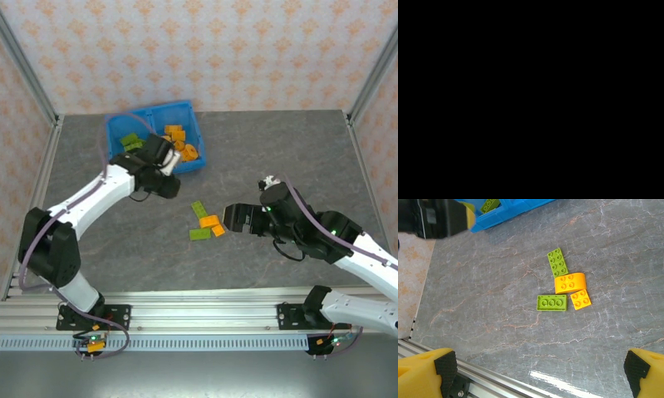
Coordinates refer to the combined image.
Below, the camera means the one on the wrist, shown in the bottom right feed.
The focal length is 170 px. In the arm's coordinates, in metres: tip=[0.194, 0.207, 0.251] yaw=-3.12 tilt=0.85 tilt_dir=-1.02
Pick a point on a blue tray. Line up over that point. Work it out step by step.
Blue tray: pixel (529, 203)
Spot straight below the gripper: (608, 341)
Offset right in the image: about -0.136 m
Offset up in the image: about 0.308 m
Image right, in the arm's axes = (cos(yaw), sin(yaw)) = (cos(-3.12), sin(-3.12)) = (-1.000, -0.022)
Image up, in the arm's axes = (-sin(yaw), cos(yaw)) = (0.022, -1.000)
Move = offset right * image right + offset up * image up = -0.136 * (-1.000, -0.022) + 0.308 * (0.022, -1.000) = (0.143, -0.305) m
Target = tip + move = (0.194, 0.207) + (0.143, -0.305) = (0.337, -0.098) m
Distance to move = sqrt(0.143^2 + (-0.305)^2) = 0.337 m
Lined up before the move (within 0.02 m)? 0.337 >= 0.02, so no
